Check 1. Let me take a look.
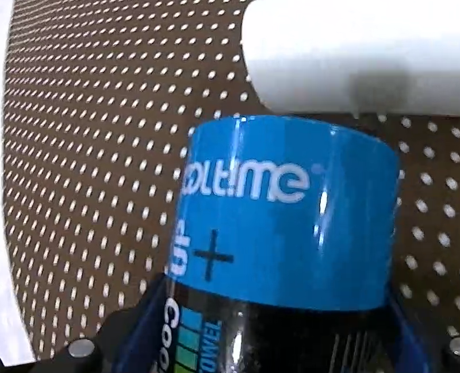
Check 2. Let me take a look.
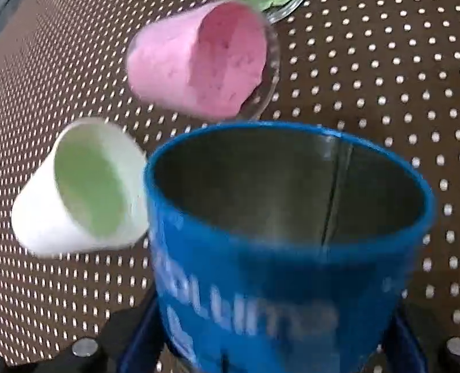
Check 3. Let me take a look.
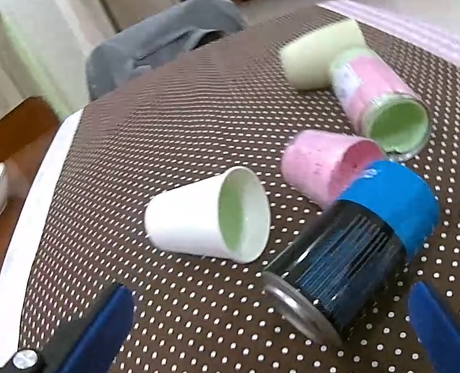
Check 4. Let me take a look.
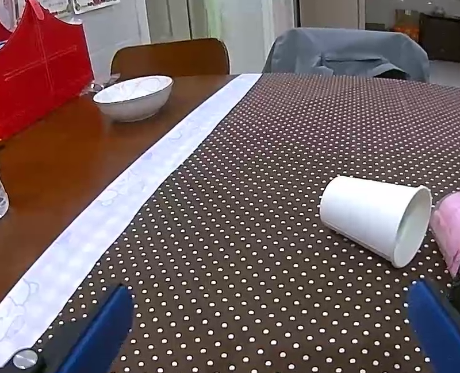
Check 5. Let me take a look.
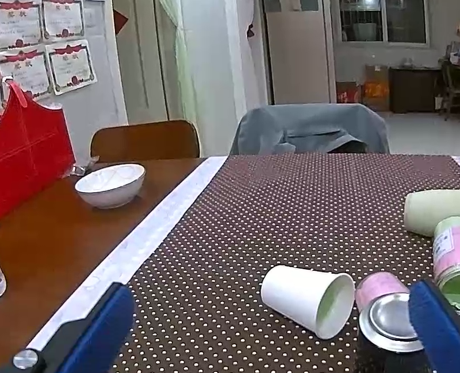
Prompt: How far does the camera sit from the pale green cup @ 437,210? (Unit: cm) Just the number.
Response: 44.8

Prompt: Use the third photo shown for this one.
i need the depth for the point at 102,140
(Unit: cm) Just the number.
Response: 59.4

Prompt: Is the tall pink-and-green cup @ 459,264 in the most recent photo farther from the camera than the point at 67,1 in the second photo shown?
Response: No.

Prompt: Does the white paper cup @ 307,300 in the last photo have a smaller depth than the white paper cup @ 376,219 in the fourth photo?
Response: No.

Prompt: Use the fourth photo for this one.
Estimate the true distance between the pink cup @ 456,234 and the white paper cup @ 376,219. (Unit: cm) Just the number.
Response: 7.4

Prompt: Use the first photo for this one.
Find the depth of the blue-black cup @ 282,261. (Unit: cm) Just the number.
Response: 7.3

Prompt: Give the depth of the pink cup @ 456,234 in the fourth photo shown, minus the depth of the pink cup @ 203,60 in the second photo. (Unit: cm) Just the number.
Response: 9.6

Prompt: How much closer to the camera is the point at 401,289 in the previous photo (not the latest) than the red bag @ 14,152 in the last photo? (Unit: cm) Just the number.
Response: 57.9

